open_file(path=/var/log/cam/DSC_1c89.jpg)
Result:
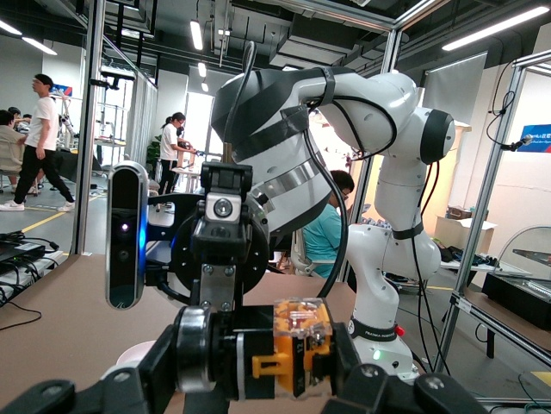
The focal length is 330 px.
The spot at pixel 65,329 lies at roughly 87 cm from the camera.
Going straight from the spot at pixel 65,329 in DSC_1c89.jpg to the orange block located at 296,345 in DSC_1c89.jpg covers 97 cm.
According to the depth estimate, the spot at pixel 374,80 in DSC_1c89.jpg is 54 cm from the camera.
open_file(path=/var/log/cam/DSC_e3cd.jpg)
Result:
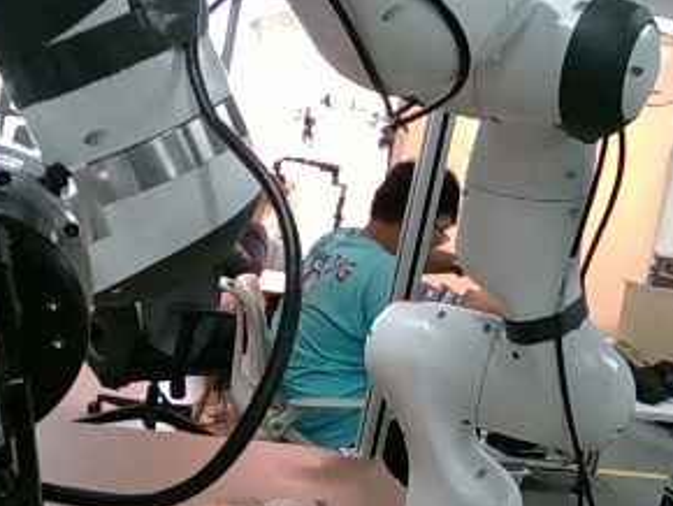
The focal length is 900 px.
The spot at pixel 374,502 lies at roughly 142 cm from the camera.
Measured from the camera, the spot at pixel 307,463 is 152 cm away.
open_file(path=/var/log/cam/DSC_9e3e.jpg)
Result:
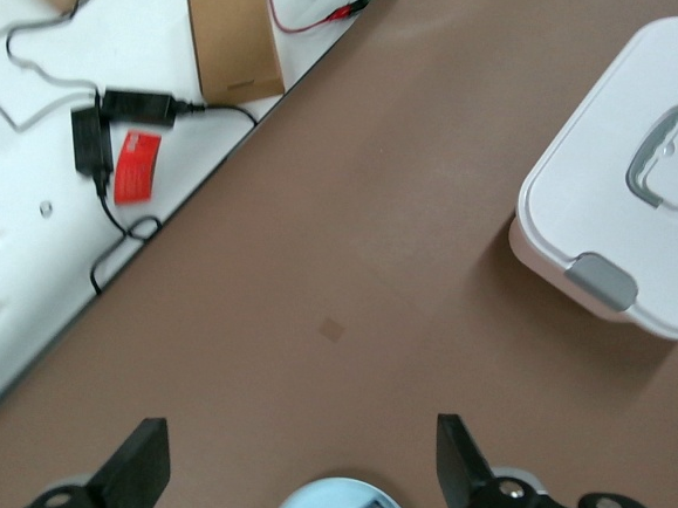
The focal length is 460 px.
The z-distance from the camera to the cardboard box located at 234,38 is 65 cm.
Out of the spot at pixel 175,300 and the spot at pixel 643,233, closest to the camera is the spot at pixel 643,233.
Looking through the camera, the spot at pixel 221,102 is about 67 cm away.
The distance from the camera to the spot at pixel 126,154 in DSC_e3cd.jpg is 38 cm.
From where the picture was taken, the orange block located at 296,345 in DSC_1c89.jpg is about 13 cm away.
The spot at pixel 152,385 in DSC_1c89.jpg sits 12 cm from the camera.
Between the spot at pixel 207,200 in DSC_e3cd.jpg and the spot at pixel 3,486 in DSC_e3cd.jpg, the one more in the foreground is the spot at pixel 3,486 in DSC_e3cd.jpg.
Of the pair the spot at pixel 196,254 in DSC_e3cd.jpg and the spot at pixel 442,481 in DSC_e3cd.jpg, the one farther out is the spot at pixel 442,481 in DSC_e3cd.jpg.
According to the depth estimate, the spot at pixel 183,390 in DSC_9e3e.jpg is 61 cm from the camera.
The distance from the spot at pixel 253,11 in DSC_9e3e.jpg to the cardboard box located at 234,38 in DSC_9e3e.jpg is 5 cm.
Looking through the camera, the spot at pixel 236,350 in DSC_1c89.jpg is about 13 cm away.
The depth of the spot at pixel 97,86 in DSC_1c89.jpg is 125 cm.
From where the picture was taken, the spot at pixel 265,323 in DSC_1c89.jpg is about 14 cm away.
